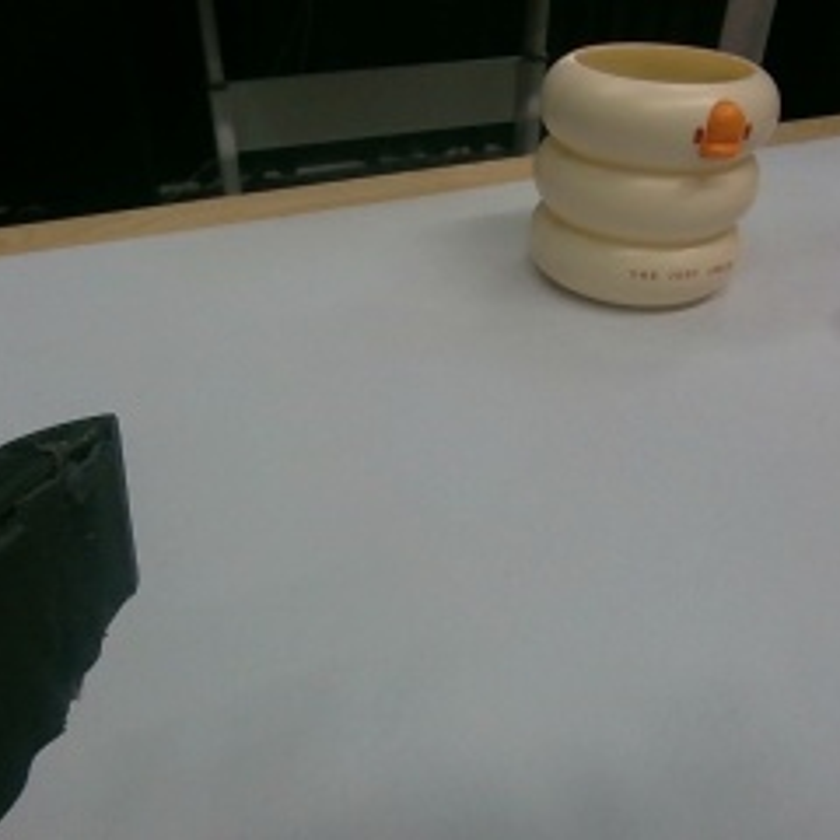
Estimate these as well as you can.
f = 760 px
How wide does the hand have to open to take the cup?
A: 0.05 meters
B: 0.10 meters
B
